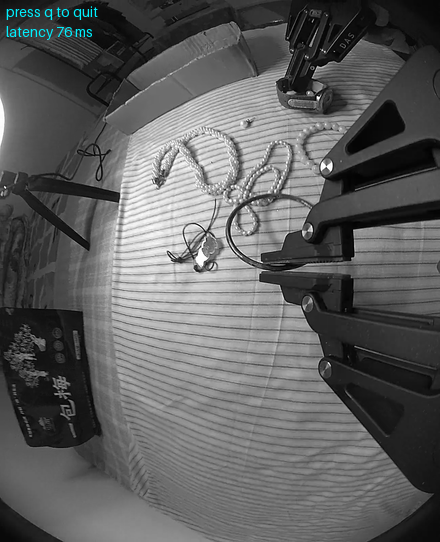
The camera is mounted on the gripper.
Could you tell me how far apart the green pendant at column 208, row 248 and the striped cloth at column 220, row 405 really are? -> The direct distance between the green pendant at column 208, row 248 and the striped cloth at column 220, row 405 works out to 14.0 cm.
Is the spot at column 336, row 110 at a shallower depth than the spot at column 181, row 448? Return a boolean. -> True
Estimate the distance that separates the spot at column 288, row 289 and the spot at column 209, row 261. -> The distance from the spot at column 288, row 289 to the spot at column 209, row 261 is 9.8 cm.
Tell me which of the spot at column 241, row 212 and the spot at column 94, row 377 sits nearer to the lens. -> Between the spot at column 241, row 212 and the spot at column 94, row 377, the one closer to the camera is the spot at column 241, row 212.
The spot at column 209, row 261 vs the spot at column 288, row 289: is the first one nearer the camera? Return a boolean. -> False
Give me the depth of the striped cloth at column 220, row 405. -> In camera coordinates, the striped cloth at column 220, row 405 has a depth of 15.3 cm.
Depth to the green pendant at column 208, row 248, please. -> Measured from the camera, the green pendant at column 208, row 248 is 18.3 cm away.
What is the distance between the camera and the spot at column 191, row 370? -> The distance between the lens and the spot at column 191, row 370 is 17.3 cm.
